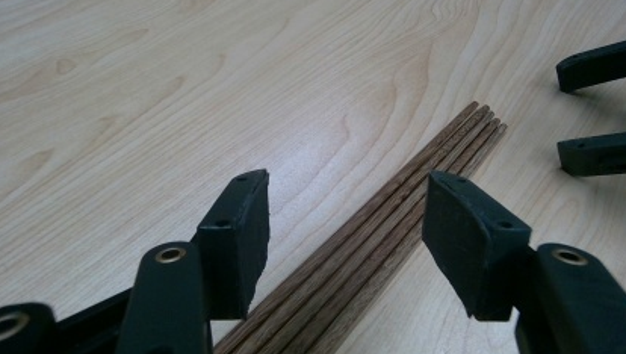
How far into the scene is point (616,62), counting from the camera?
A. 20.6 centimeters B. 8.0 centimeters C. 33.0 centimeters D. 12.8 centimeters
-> A.
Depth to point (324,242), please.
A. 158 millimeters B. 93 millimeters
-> A.
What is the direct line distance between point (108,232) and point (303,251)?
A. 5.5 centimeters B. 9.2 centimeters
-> B.
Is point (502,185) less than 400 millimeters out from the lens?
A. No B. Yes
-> B.
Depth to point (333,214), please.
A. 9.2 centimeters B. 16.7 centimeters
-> B.
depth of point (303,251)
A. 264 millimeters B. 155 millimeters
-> B.
